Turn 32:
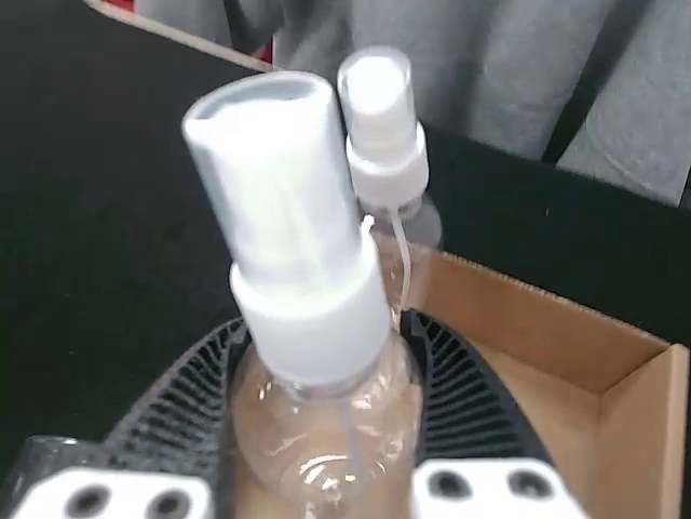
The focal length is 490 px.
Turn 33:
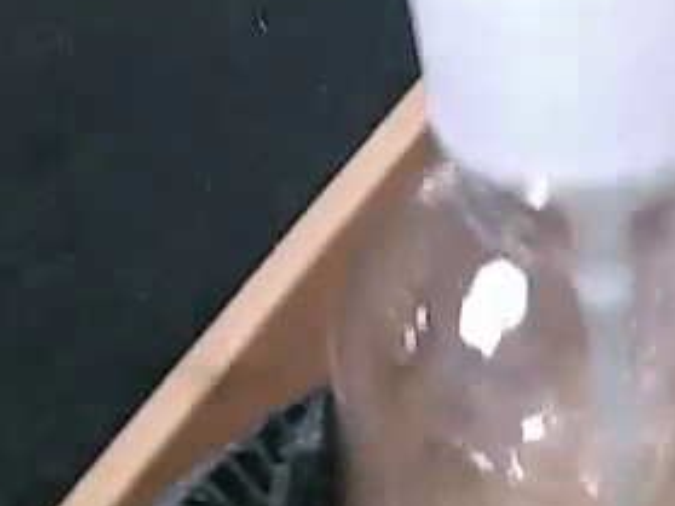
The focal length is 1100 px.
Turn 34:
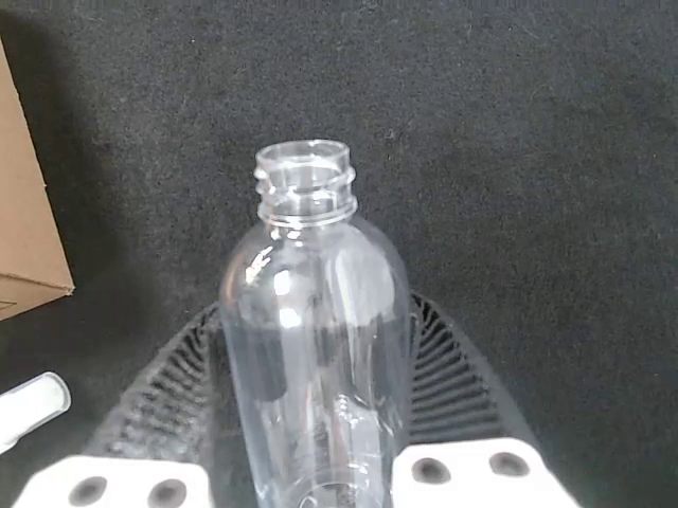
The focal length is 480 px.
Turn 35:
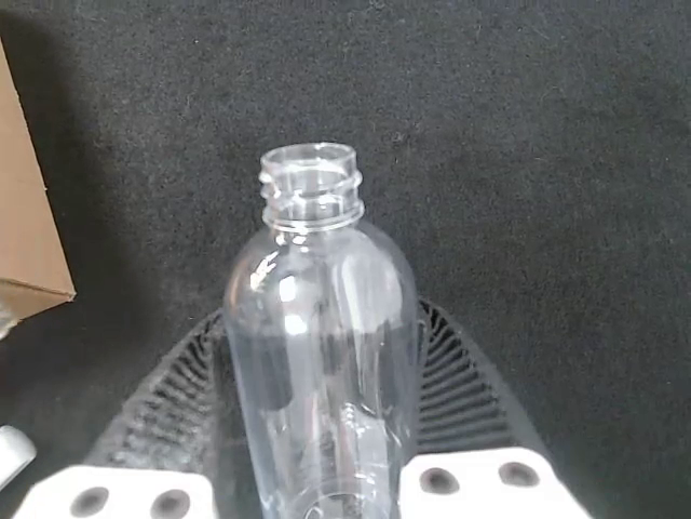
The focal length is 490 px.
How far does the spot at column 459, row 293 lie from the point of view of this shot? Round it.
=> About 8 inches
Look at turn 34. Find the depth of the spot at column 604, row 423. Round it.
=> About 8 inches
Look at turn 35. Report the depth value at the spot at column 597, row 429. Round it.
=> About 8 inches
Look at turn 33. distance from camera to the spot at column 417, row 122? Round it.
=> About 6 inches
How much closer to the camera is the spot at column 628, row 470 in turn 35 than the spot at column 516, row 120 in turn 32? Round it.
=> 11 inches
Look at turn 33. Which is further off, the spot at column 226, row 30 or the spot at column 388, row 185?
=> The spot at column 226, row 30
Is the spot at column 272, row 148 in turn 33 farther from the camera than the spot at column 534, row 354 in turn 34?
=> Yes
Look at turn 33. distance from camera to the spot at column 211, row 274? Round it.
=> About 8 inches
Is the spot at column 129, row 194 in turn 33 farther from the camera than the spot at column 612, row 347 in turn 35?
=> Yes
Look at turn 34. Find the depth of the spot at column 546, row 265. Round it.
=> About 8 inches
